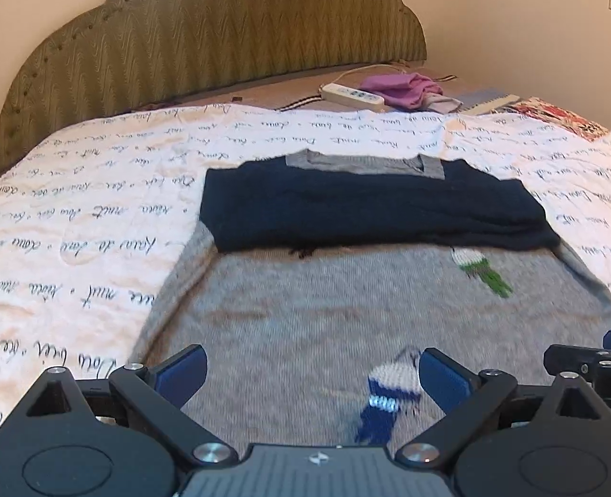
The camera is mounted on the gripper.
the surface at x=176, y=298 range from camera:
23.7 centimeters.
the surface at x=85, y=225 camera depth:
32.9 centimeters.
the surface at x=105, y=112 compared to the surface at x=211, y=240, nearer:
The surface at x=211, y=240.
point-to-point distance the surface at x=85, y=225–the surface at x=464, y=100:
115.2 centimeters.
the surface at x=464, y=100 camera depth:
104.1 centimeters.
